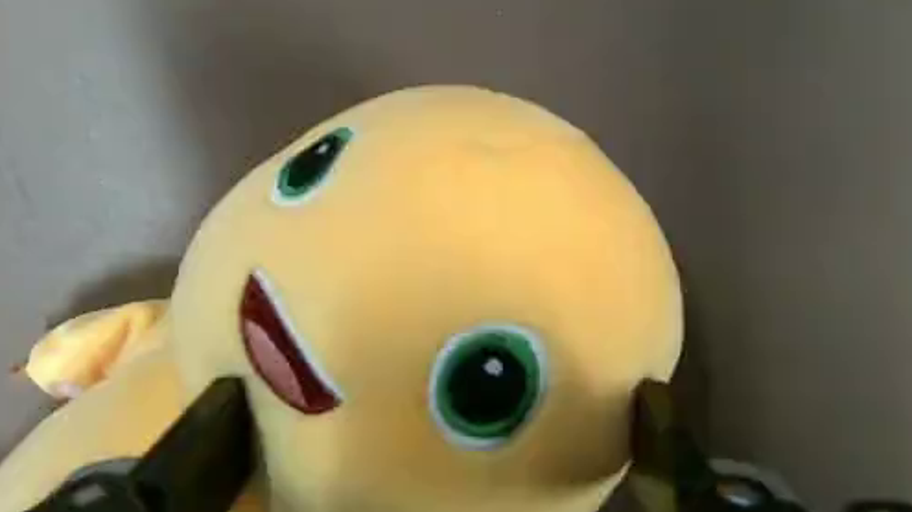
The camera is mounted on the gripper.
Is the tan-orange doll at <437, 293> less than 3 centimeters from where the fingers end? no
